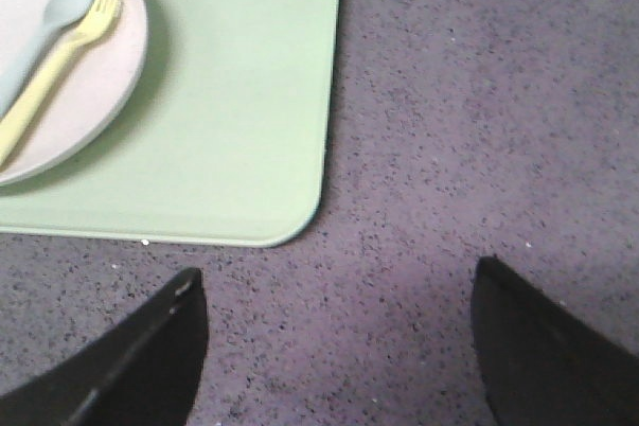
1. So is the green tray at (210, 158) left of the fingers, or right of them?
Left
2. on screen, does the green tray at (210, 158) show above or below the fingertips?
Above
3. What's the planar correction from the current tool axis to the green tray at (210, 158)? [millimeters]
Left by 84 mm, down by 44 mm
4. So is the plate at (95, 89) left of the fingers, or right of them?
Left
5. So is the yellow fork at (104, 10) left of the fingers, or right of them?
Left
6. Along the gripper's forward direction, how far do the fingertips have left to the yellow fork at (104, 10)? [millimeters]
299 mm
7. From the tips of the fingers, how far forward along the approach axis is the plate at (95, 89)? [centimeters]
25.0 cm
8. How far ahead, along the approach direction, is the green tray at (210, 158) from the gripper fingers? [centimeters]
21.1 cm
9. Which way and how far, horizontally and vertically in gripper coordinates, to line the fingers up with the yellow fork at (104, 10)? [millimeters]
Left by 174 mm, up by 38 mm
